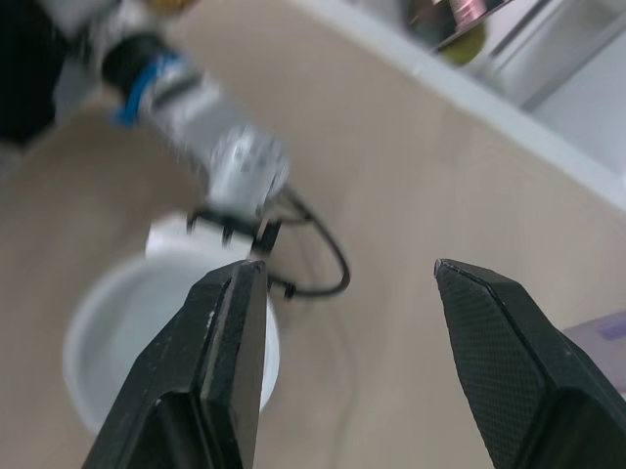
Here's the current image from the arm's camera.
Could you estimate how far point (442, 265) is from the camera? (in m) Digits only.
0.102

How much farther from the viewer is point (213, 95) than point (464, 272)? (in m) Digits only.
0.185

Is point (81, 51) more in the foreground than point (596, 16)?
yes

I need the actual distance from point (213, 95) to point (81, 51), not the on-screen one. (in m) Digits only.
0.108

